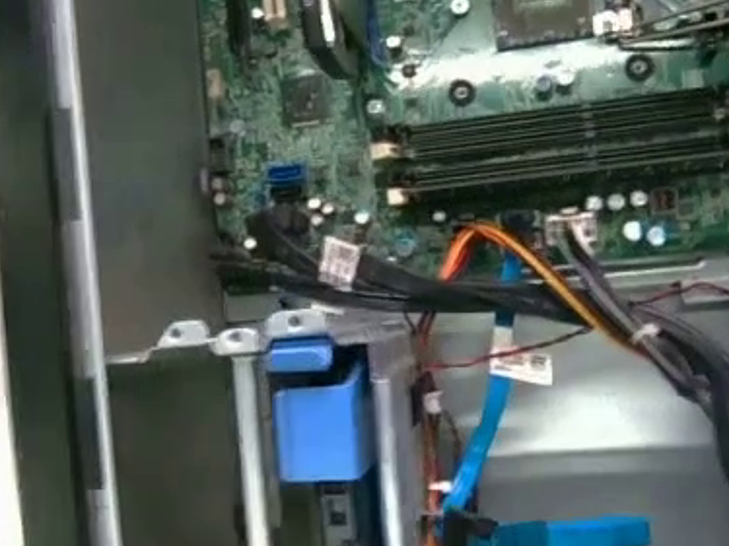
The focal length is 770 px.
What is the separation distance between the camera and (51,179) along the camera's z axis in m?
0.21

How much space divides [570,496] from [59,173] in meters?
0.26

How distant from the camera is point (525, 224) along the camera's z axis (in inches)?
12.62

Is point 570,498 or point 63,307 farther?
point 570,498

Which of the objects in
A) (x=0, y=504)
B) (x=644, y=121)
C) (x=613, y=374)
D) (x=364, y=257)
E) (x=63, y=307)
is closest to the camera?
(x=63, y=307)

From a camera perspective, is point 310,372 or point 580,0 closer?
point 310,372

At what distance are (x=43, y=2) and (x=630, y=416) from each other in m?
0.28

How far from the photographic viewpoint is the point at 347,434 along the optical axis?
0.21 m

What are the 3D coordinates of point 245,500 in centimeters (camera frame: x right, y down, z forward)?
(-3.4, 6.6, 21.9)

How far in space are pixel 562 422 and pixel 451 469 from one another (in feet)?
0.23

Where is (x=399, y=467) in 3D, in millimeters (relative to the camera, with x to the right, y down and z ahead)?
(10, 57, 224)

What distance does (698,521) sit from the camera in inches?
13.41

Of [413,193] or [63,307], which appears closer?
[63,307]

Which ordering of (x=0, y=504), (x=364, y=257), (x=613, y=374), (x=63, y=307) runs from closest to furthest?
(x=63, y=307) → (x=364, y=257) → (x=613, y=374) → (x=0, y=504)

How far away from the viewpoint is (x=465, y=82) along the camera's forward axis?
0.35m

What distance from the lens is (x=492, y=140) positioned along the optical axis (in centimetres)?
34.0

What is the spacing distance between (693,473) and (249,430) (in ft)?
0.73

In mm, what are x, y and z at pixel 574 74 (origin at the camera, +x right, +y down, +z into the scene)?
(90, -85, 339)

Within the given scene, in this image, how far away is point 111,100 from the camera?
0.27m

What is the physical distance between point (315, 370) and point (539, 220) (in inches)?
6.17

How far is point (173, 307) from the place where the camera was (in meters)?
0.31

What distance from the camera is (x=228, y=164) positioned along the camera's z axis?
36.2cm

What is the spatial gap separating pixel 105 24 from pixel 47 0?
0.05 metres
